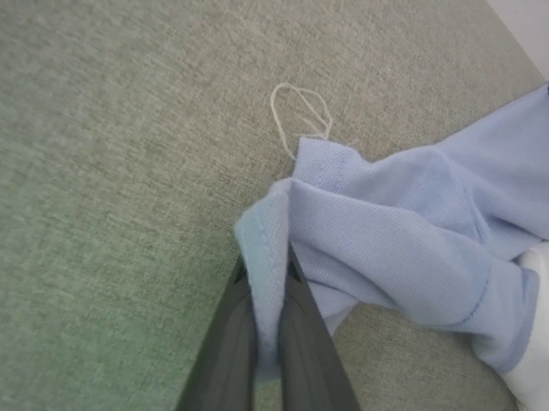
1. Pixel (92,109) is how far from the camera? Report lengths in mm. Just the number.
86
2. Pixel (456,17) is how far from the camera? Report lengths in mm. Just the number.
183
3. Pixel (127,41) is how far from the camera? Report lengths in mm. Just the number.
92
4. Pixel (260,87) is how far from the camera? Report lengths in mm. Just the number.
108
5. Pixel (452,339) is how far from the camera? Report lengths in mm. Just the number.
151
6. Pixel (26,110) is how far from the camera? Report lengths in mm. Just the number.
80
